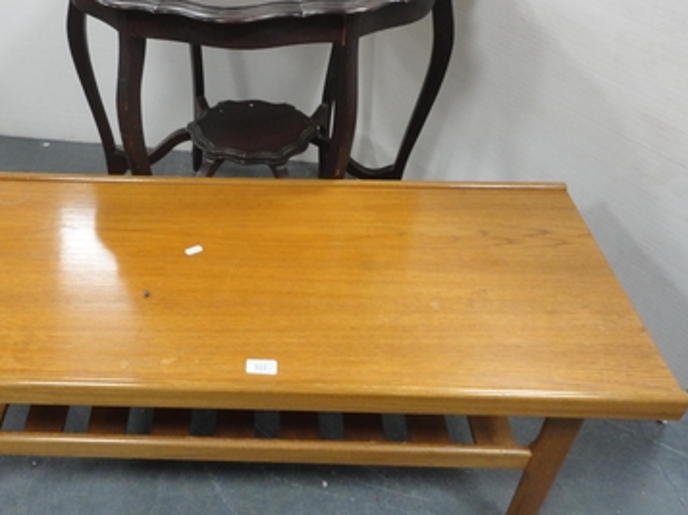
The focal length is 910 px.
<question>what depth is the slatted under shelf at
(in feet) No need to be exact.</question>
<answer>About 5 feet.</answer>
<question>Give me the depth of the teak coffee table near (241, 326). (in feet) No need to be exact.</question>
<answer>About 4 feet.</answer>
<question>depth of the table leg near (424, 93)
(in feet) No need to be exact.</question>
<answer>About 6 feet.</answer>
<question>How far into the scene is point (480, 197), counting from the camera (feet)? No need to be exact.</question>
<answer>About 5 feet.</answer>
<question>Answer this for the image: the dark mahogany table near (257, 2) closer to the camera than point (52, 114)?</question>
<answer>Yep.</answer>
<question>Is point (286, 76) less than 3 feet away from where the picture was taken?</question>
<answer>Nope.</answer>
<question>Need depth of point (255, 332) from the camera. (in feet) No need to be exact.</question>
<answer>About 4 feet.</answer>
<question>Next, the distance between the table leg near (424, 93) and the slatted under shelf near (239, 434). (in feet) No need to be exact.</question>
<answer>About 3 feet.</answer>
